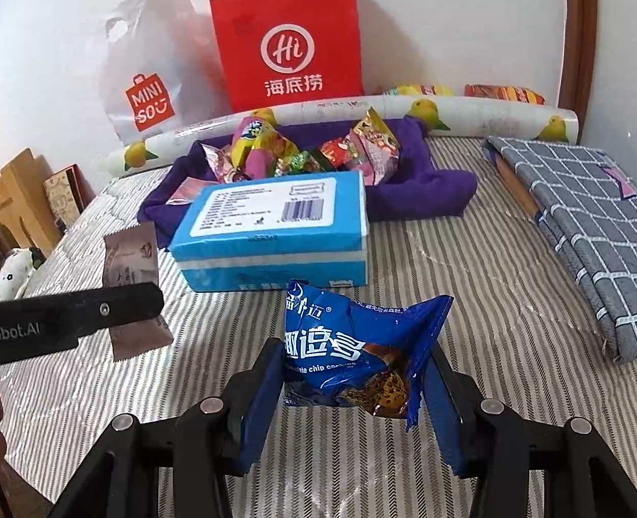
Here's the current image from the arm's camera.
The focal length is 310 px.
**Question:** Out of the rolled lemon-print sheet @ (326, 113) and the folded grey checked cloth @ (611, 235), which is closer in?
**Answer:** the folded grey checked cloth

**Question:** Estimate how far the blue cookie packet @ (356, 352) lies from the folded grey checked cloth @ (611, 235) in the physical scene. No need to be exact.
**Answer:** 297 mm

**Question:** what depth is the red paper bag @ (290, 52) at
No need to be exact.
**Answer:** 412 mm

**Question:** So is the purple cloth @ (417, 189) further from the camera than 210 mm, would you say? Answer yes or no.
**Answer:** yes

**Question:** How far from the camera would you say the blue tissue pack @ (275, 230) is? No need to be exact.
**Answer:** 221 mm

